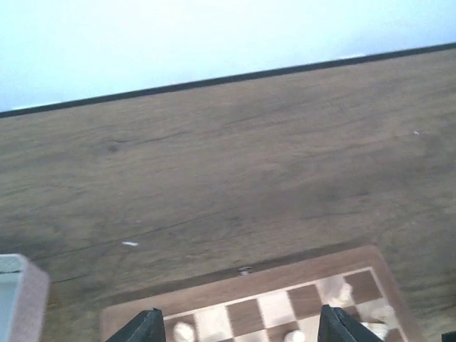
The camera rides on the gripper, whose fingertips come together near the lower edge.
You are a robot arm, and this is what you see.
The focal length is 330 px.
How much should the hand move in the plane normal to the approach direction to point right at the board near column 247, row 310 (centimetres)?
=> right by 1 cm, down by 15 cm
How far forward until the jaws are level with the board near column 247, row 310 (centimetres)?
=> 17 cm
